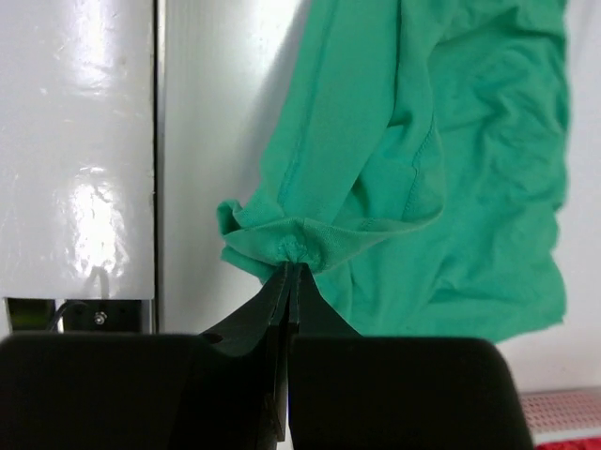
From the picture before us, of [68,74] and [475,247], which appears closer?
[68,74]

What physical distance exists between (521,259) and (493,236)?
0.047 metres

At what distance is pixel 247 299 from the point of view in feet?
1.312

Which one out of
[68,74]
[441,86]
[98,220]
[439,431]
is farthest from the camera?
[441,86]

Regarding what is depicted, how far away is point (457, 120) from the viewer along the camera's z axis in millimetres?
382

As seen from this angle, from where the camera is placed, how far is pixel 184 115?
0.331 metres

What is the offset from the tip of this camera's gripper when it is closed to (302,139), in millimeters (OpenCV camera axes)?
(1, -82, 129)

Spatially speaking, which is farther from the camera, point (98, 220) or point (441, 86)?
point (441, 86)

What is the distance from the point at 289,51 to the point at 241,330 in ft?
1.019

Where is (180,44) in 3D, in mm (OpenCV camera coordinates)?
(-110, -153, 313)

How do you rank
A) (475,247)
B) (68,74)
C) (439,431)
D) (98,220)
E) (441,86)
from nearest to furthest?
(439,431)
(68,74)
(98,220)
(441,86)
(475,247)

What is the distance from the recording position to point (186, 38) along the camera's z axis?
313 mm

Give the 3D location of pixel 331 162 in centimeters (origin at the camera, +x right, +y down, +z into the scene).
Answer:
(1.7, -4.5, 27.7)

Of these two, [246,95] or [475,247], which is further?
[475,247]

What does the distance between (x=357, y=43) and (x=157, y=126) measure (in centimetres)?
19.0

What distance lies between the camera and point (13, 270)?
0.336m

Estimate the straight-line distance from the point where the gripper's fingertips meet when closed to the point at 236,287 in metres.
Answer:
0.259

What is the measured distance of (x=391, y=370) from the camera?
0.032 metres

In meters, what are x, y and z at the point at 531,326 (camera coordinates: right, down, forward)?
(0.276, 0.130, 0.454)

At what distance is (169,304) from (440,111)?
1.127 feet

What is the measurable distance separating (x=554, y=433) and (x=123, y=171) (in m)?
0.549

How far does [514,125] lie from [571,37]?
112 mm

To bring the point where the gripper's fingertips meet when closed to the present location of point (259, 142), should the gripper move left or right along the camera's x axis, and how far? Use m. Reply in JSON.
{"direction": "left", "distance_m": 0.041}

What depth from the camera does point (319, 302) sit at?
0.099 meters

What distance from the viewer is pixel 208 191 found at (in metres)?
0.356

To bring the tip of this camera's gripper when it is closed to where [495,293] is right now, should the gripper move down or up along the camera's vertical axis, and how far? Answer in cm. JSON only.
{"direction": "down", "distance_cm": 6.4}

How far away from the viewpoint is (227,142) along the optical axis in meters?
0.346
